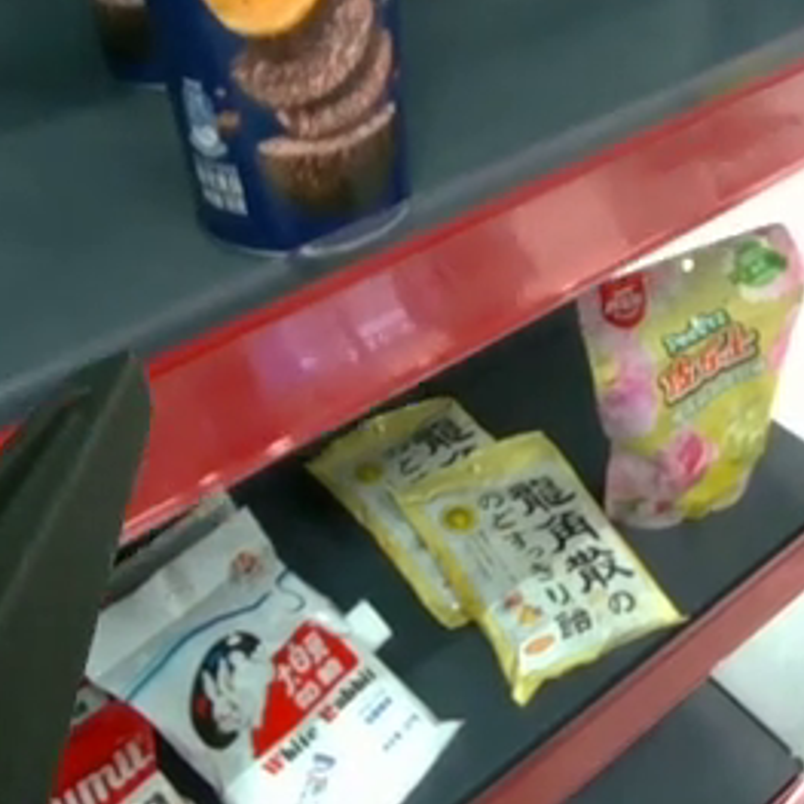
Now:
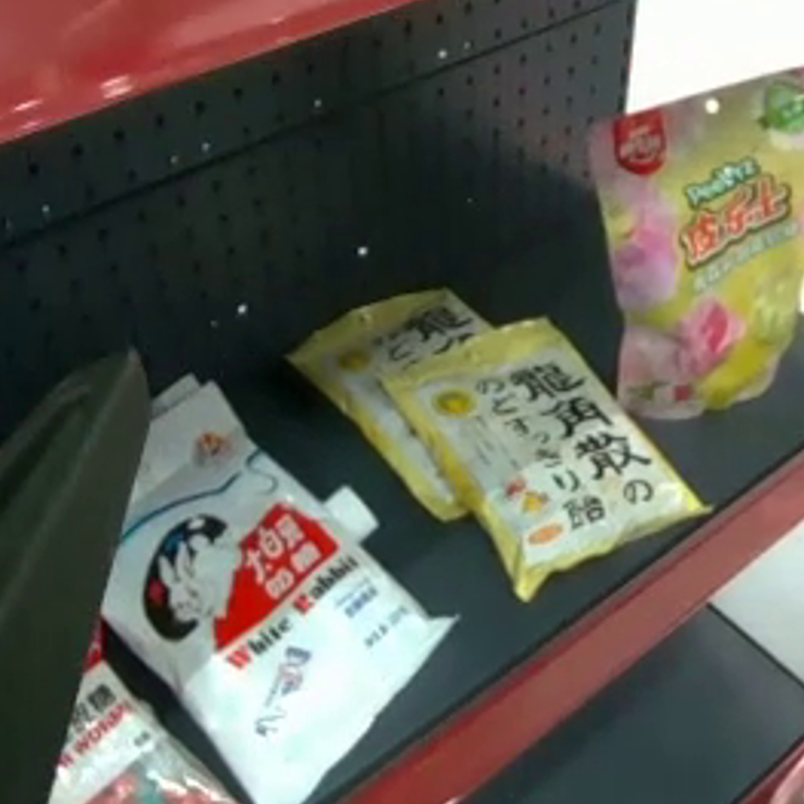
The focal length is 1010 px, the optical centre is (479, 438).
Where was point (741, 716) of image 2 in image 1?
[722, 778]
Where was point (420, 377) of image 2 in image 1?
[428, 491]
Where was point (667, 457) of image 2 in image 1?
[648, 567]
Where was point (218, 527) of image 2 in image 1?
[253, 642]
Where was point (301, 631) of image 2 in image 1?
[326, 738]
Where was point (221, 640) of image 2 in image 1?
[258, 748]
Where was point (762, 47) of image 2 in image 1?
hidden
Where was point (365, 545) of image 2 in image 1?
[380, 654]
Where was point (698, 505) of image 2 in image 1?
[675, 615]
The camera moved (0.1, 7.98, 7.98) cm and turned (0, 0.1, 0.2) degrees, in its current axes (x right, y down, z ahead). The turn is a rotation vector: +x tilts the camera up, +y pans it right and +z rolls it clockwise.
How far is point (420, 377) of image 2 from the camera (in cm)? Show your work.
In image 1: (428, 491)
Lens distortion: small
Corrected for the turn = (428, 491) rotated by (0, -0.1, -0.2) degrees = (426, 491)
Parallax in y = 491 - 377 = 114 px
Pixels from centre = 491 - 438 = 53 px
Depth = (focal length × move down - pixels from centre × move ahead) / parallax = (1010 × 7.98 - 53 × 7.98) / 114 = (8059.8 - 422.94) / 114 = 7636.86 / 114 = 67.0 cm
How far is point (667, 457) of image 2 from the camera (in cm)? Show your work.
In image 1: (648, 567)
Lens distortion: small
Corrected for the turn = (648, 567) rotated by (0, -0.1, -0.2) degrees = (647, 566)
Parallax in y = 566 - 457 = 109 px
Pixels from centre = 566 - 438 = 128 px
Depth = (focal length × move down - pixels from centre × move ahead) / parallax = (1010 × 7.98 - 128 × 7.98) / 109 = (8059.8 - 1021.44) / 109 = 7038.36 / 109 = 64.6 cm
